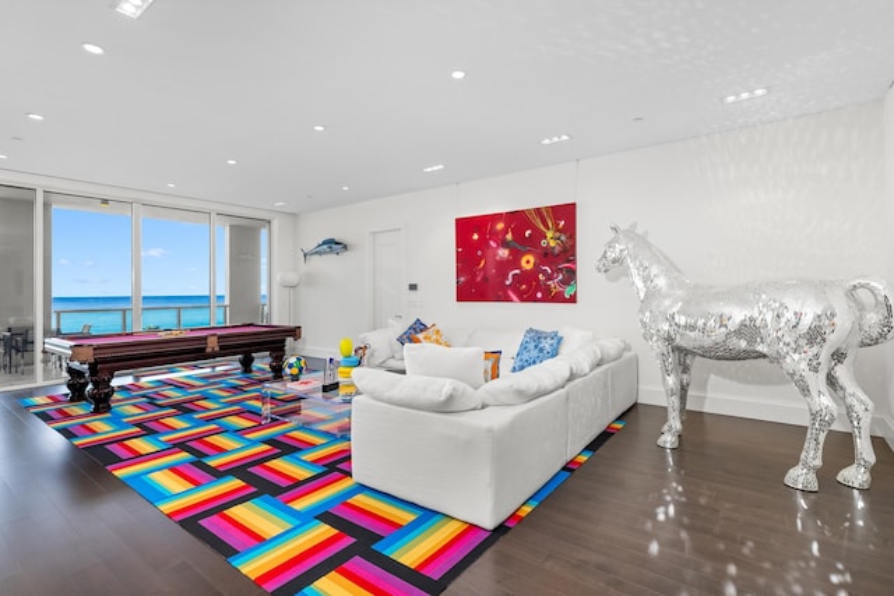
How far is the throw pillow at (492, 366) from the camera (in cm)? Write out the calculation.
Opposite edges: (492, 350), (492, 380)
True span ≈ 28.4 cm
Span in the image = 380 − 350 = 30 px
Focal length ≈ 440 px
Depth = focal length × true span / span in the image = 440 × 28.4 / 30 = 416.5 cm
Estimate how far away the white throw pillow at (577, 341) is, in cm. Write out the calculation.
Opposite edges: (560, 334), (593, 334)
True span ≈ 33.6 cm
Span in the image = 593 − 560 = 33 px
Depth = focal length × true span / span in the image = 440 × 33.6 / 33 = 448.0 cm
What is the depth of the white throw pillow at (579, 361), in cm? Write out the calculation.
Opposite edges: (560, 358), (596, 344)
True span ≈ 29.1 cm
Span in the image = √((596 − 560)² + (358 − 344)²) = 39 px
Depth = focal length × true span / span in the image = 440 × 29.1 / 39 = 328.3 cm
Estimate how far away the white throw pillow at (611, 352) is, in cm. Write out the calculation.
Opposite edges: (598, 347), (629, 347)
True span ≈ 28.0 cm
Span in the image = 629 − 598 = 31 px
Depth = focal length × true span / span in the image = 440 × 28.0 / 31 = 397.4 cm
